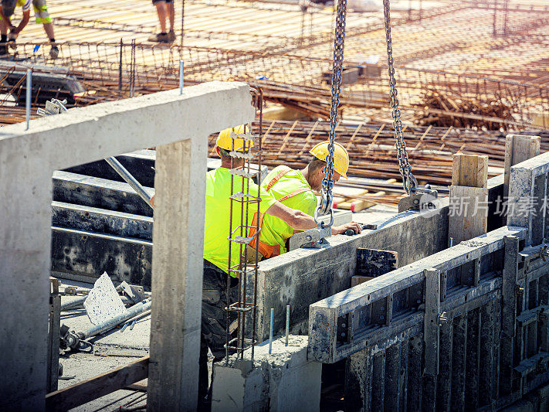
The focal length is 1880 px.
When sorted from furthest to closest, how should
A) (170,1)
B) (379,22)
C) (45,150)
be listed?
1. (379,22)
2. (170,1)
3. (45,150)

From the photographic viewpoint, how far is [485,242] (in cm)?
1588

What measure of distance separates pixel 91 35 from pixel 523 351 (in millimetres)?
25045

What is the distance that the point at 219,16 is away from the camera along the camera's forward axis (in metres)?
48.4

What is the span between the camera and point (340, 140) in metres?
27.3

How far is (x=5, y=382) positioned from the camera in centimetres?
902

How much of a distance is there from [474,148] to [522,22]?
25828 millimetres

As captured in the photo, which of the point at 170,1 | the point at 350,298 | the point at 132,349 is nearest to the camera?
the point at 350,298

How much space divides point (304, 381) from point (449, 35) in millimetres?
36886

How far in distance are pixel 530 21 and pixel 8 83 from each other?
950 inches

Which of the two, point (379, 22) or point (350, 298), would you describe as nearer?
point (350, 298)

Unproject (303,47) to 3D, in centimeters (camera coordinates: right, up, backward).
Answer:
(62, 343, -4081)

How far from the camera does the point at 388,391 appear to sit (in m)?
13.7

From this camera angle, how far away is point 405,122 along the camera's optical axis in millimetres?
31554

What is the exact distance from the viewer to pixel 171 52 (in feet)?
106

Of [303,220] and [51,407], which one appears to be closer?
[51,407]

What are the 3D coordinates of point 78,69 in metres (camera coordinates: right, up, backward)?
(-3.64, 2.54, -34.98)

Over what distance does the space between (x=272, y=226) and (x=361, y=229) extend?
3.57 ft

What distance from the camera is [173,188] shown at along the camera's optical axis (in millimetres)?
10838

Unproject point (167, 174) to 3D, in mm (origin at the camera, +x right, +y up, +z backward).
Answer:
(-616, 183, -10893)

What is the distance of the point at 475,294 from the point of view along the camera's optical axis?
1542 cm

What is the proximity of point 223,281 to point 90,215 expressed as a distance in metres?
4.85

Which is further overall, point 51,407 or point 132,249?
point 132,249
